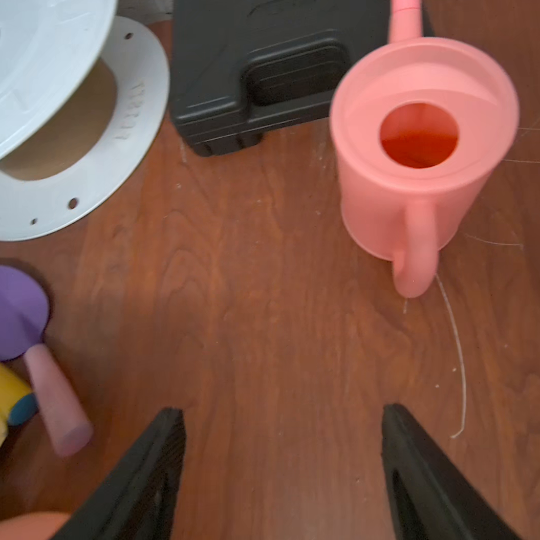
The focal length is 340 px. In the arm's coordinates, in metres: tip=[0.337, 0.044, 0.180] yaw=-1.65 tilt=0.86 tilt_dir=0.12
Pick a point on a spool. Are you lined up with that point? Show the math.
Spool: pixel (5, 99)
Going straight down, the gripper lands at: (338, 397)
Error right in the image ≈ -0.267 m
Error up in the image ≈ 0.219 m
Image right, in the arm's axes = (cos(yaw), sin(yaw)) = (cos(-1.65), sin(-1.65)) = (-0.079, -0.997)
Image up, in the arm's axes = (-sin(yaw), cos(yaw)) = (0.997, -0.079)
Move = error right × image right + error up × image up = -0.267 × (-0.079, -0.997) + 0.219 × (0.997, -0.079) = (0.239, 0.249) m
Target = tip + move = (0.337, 0.044) + (0.239, 0.249) = (0.576, 0.293) m
Distance to move = √(0.239² + 0.249²) = 0.345 m
Lined up (within 0.02 m)? 0.345 ≥ 0.02, so no
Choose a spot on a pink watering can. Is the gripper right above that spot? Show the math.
Pink watering can: pixel (425, 105)
Going straight down, the gripper lands at: (338, 397)
Error right in the image ≈ 0.063 m
Error up in the image ≈ 0.140 m
Image right, in the arm's axes = (cos(yaw), sin(yaw)) = (cos(-1.65), sin(-1.65)) = (-0.079, -0.997)
Image up, in the arm's axes = (-sin(yaw), cos(yaw)) = (0.997, -0.079)
Move = error right × image right + error up × image up = 0.063 × (-0.079, -0.997) + 0.140 × (0.997, -0.079) = (0.135, -0.074) m
Target = tip + move = (0.337, 0.044) + (0.135, -0.074) = (0.472, -0.030) m
Distance to move = √(0.135² + (-0.074)²) = 0.154 m
Lined up (within 0.02 m)? 0.154 ≥ 0.02, so no
